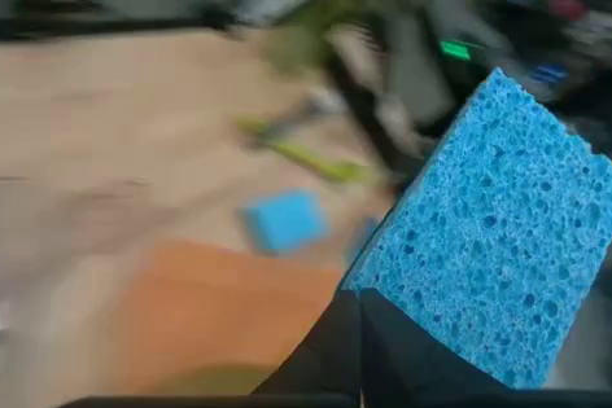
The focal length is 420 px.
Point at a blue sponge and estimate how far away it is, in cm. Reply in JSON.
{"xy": [482, 254], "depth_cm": 12.1}
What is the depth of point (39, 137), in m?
0.354
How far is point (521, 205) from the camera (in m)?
0.127
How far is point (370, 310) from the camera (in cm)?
9.1
